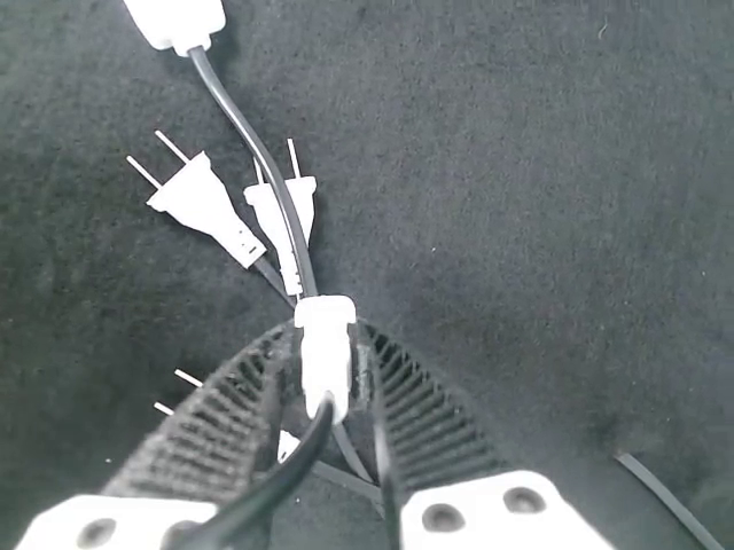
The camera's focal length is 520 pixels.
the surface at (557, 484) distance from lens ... 7.5 inches.
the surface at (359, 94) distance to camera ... 7.4 inches.
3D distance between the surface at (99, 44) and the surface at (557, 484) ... 8.8 inches.
